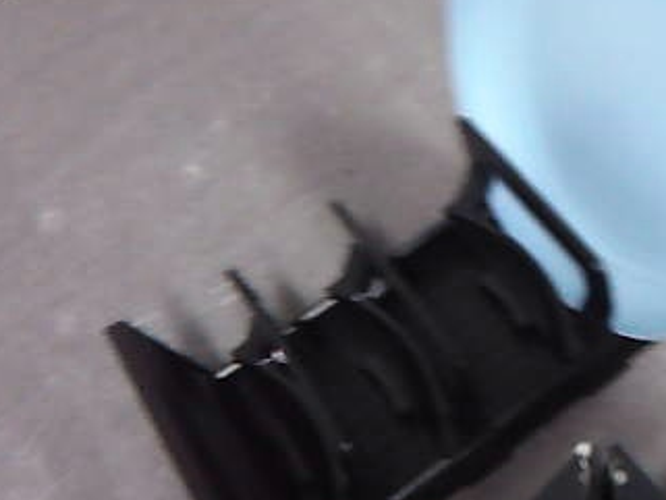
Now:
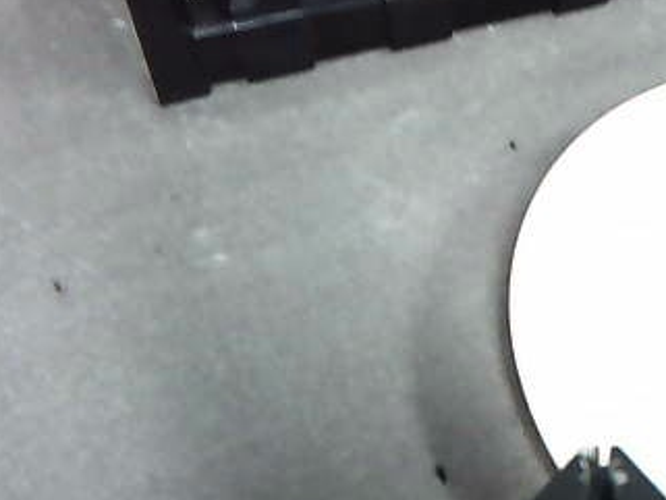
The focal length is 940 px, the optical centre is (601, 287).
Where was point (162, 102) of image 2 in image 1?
out of view
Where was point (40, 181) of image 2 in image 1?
out of view
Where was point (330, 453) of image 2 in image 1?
out of view
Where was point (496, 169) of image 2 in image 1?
out of view
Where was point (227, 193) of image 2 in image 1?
out of view
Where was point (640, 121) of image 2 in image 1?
out of view
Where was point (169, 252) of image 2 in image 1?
out of view
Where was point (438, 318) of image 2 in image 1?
out of view
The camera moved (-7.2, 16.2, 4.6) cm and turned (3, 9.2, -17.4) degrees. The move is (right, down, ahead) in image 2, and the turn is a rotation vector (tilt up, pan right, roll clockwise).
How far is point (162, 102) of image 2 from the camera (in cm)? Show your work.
Same point in image 1: out of view, so can't triangulate
Estimated depth: about 31.3 cm
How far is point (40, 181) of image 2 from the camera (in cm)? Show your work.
Same point in image 1: out of view, so can't triangulate
Estimated depth: about 29.3 cm
